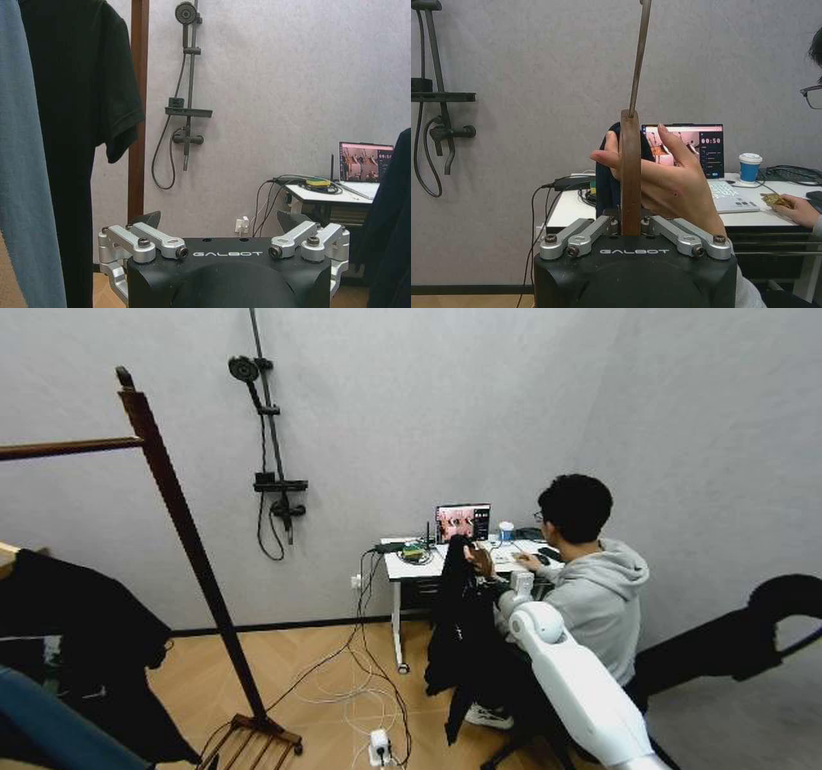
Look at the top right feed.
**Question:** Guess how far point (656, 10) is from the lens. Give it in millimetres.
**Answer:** 1091 millimetres

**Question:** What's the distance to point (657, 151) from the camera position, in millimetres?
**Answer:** 1021 millimetres

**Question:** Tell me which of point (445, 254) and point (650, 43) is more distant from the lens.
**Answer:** point (445, 254)

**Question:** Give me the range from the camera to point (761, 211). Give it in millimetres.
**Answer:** 841 millimetres

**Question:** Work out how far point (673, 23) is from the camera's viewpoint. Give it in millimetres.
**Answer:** 1104 millimetres

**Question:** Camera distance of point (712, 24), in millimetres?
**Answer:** 1106 millimetres

